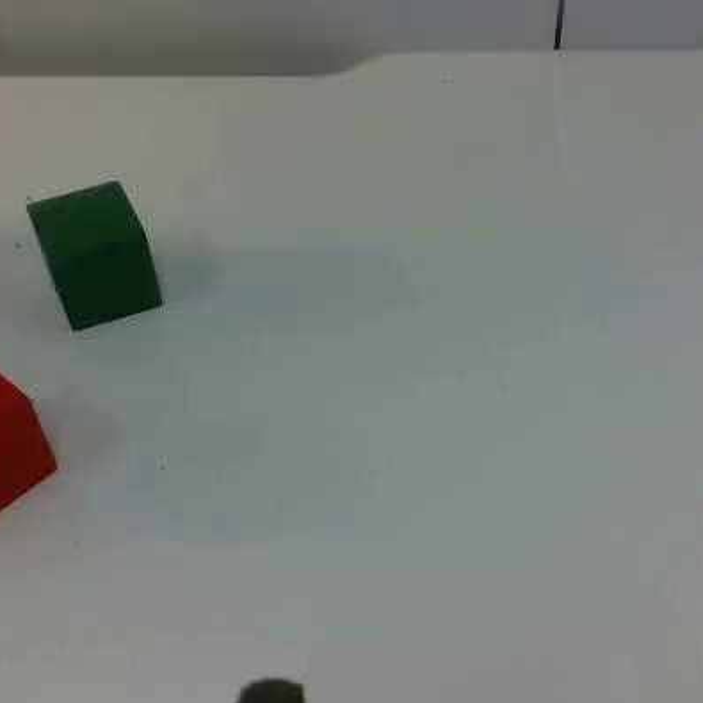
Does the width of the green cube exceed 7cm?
no
